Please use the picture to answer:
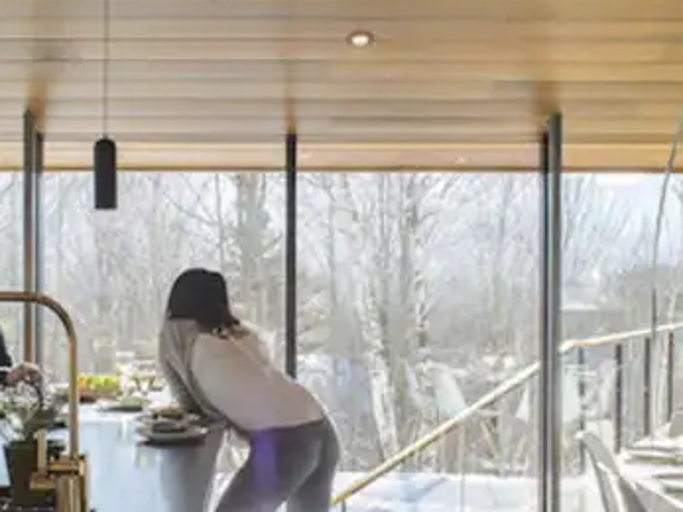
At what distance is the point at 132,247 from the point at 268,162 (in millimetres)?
973

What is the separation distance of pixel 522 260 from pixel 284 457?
9.83 feet

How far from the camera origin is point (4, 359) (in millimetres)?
5077

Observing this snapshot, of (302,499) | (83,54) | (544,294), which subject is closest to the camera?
(302,499)

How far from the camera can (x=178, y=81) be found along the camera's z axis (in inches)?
211

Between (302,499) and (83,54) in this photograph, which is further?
(83,54)

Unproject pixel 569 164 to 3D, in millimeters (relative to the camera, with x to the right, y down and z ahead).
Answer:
(1418, -565, 6572)

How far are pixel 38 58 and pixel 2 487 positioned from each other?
124 inches

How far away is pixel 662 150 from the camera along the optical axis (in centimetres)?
635

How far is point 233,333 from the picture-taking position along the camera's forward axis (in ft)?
12.0

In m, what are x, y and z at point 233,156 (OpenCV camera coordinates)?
(-0.67, -0.61, 6.45)

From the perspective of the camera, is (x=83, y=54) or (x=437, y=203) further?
(x=437, y=203)

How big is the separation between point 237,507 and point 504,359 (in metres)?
3.00

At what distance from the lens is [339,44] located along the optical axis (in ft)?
16.1

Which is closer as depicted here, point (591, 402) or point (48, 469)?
point (48, 469)

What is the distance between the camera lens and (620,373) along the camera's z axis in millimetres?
6469

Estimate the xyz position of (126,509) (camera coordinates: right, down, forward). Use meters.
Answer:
(-0.47, 0.55, 2.25)

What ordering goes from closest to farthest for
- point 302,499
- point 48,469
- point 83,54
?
point 48,469 < point 302,499 < point 83,54

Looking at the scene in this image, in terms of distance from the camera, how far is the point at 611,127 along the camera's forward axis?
589 centimetres

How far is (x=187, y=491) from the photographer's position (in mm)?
2498

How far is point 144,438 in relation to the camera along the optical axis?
3307 mm

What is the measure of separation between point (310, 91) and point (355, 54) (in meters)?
0.54

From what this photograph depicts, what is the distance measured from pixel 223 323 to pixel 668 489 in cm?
160
